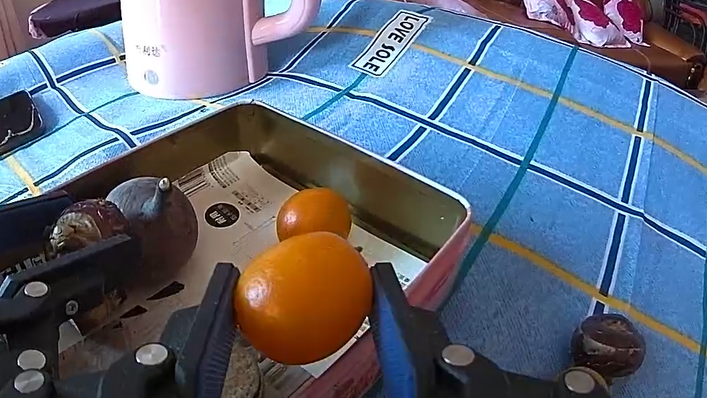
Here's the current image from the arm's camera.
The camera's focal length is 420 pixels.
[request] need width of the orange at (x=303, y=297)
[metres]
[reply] 0.037 m
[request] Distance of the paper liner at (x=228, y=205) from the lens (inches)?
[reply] 9.2 in
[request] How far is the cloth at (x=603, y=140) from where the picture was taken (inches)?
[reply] 9.9 in
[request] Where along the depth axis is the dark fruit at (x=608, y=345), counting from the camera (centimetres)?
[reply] 12.4 cm
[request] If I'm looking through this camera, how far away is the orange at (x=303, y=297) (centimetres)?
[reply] 10.0 cm
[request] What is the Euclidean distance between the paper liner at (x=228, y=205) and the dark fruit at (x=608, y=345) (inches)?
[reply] 8.1 in
